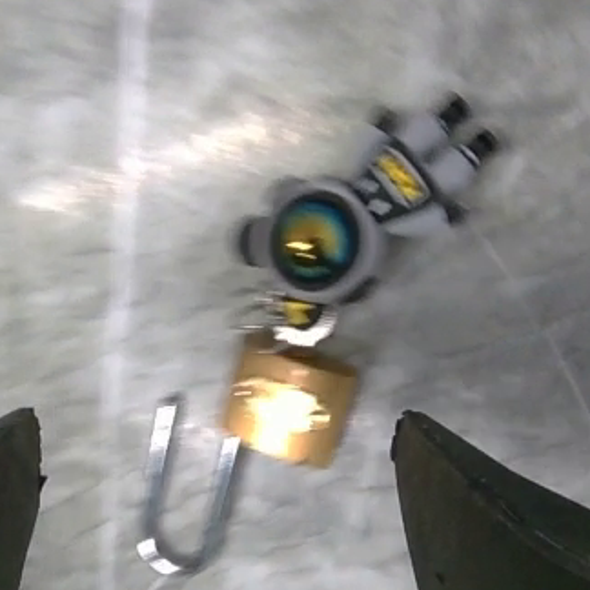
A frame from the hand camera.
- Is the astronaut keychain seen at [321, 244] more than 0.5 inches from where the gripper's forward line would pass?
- yes
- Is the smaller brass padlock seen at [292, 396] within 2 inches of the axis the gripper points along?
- yes
